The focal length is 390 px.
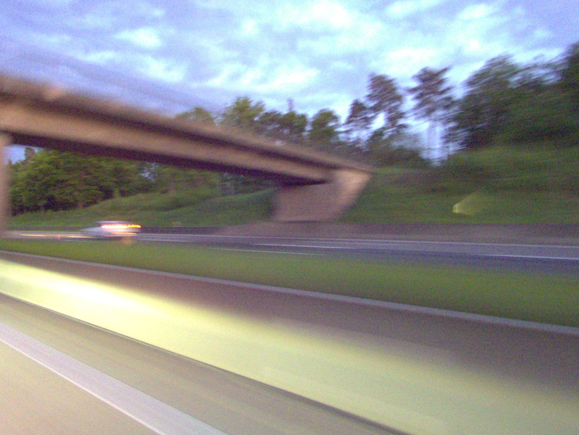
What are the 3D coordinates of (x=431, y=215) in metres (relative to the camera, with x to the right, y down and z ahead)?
(9.80, -0.10, 28.07)

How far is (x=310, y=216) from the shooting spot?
33.7 meters

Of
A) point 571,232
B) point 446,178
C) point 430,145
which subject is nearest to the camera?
point 571,232

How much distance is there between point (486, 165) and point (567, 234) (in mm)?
8362

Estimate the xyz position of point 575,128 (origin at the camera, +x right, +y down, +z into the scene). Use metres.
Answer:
(25.30, -7.73, 37.26)

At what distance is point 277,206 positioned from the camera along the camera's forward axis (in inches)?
1511

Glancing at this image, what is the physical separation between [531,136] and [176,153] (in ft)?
112

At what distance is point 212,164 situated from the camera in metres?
23.2

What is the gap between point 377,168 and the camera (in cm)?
3810

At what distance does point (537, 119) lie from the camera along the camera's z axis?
40498mm

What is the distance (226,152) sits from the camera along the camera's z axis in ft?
76.4

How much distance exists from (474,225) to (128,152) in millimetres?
20830

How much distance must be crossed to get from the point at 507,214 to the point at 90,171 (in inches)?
2903

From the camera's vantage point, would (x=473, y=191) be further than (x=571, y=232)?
Yes

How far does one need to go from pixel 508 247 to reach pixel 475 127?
177 feet

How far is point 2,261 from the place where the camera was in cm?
787

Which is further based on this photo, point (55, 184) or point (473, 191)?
point (55, 184)

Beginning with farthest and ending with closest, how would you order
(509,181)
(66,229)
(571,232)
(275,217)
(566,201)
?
(66,229) > (275,217) > (509,181) > (566,201) > (571,232)

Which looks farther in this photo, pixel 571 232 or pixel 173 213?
pixel 173 213

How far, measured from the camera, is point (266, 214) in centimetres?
3727

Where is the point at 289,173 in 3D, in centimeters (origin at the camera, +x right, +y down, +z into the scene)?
(-2, -316, 2883)

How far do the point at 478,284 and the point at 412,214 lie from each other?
87.0 ft

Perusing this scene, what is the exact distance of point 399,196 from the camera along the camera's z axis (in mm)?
31580
